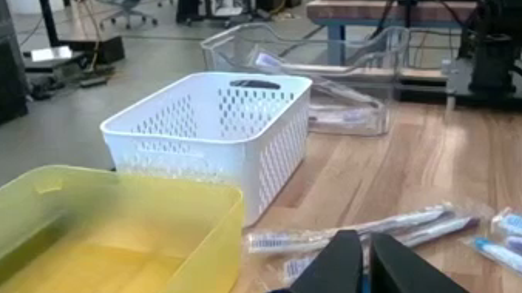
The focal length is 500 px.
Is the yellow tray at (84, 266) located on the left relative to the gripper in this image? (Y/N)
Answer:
Y.
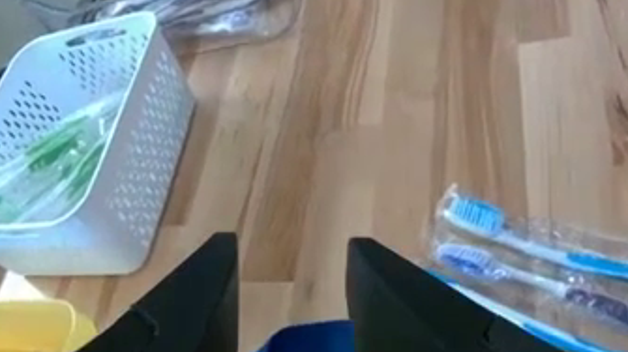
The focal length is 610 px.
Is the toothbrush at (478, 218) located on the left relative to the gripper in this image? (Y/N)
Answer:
N.
